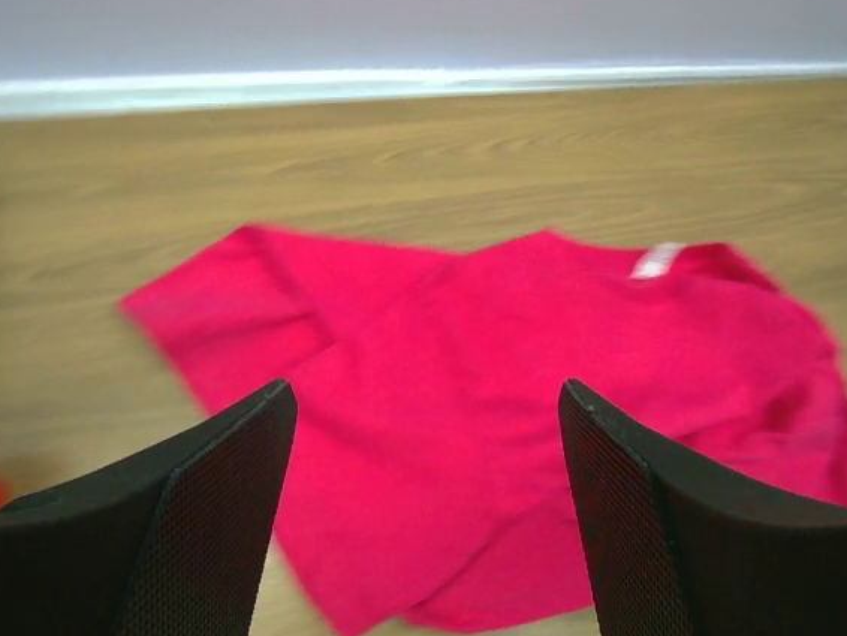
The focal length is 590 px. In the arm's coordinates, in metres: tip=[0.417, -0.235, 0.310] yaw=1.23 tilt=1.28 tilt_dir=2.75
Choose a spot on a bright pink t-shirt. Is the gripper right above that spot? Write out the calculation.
Bright pink t-shirt: pixel (425, 511)
Spot straight below the gripper: (365, 503)
Error right in the image ≈ 0.042 m
Error up in the image ≈ -0.004 m
Image right, in the arm's axes = (cos(yaw), sin(yaw)) = (cos(1.23), sin(1.23)) = (0.334, 0.942)
Image up, in the arm's axes = (-sin(yaw), cos(yaw)) = (-0.942, 0.334)
Move = error right * image right + error up * image up = 0.042 * (0.334, 0.942) + (-0.004) * (-0.942, 0.334) = (0.018, 0.038) m
New position = tip + move = (0.417, -0.235) + (0.018, 0.038) = (0.435, -0.197) m
Distance to move = sqrt(0.018^2 + 0.038^2) = 0.042 m
Lined up (within 0.02 m)? 0.042 >= 0.02, so no
